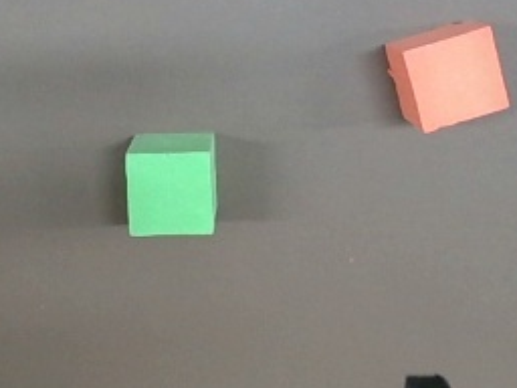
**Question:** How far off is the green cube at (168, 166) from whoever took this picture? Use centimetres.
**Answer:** Its depth is about 53.8 centimetres.

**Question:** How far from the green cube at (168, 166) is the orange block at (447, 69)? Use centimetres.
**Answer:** Roughly 19.9 centimetres in a straight line.

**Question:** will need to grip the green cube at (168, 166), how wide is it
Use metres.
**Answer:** 0.060 metres, roughly.

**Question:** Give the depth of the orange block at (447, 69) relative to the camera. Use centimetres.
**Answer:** Looks like 52.3 centimetres.

